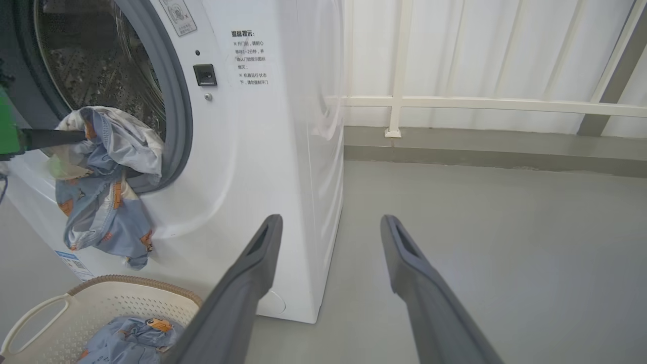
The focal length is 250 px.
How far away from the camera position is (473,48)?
3.041ft

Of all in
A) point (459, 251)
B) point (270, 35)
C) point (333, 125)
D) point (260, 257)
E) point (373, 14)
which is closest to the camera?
point (260, 257)

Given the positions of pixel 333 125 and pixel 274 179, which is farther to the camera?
pixel 333 125

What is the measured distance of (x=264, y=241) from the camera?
8.7cm

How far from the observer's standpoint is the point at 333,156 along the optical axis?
503mm

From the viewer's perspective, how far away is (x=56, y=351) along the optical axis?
37.7cm

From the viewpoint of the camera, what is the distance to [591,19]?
81.2 centimetres

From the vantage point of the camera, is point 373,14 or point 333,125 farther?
point 373,14

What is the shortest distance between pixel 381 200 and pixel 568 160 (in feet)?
2.532

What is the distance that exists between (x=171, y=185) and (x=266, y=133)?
7.61 inches

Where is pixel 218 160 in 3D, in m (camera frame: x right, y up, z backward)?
(-0.127, 0.025, -0.308)

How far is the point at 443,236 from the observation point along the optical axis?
26.68 inches

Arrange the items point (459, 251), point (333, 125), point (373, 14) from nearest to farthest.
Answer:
point (333, 125) < point (459, 251) < point (373, 14)

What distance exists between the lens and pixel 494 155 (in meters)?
0.986

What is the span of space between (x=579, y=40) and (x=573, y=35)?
94 mm

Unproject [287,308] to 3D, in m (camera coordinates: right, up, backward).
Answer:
(-0.059, -0.227, -0.441)

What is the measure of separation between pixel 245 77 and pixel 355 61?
89.7 centimetres

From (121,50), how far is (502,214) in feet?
3.538

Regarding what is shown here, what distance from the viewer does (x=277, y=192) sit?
29.7 centimetres

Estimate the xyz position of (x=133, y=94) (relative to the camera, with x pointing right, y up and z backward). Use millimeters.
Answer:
(-402, 185, -526)

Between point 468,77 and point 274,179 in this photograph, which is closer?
point 274,179

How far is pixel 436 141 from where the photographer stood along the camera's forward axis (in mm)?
1078

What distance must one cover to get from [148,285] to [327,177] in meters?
0.365
